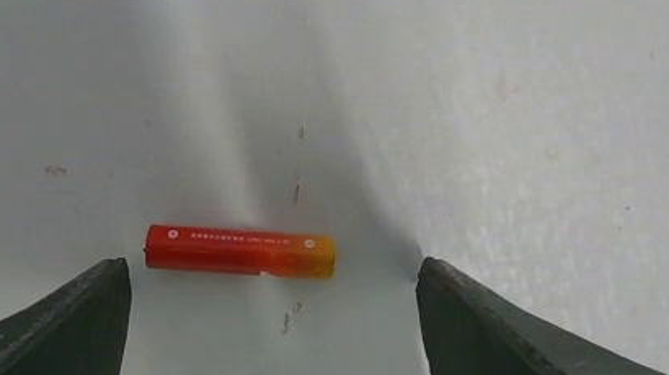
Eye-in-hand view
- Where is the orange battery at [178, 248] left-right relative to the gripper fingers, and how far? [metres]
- left by 0.022 metres
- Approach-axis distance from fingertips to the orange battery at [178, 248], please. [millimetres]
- 5 millimetres
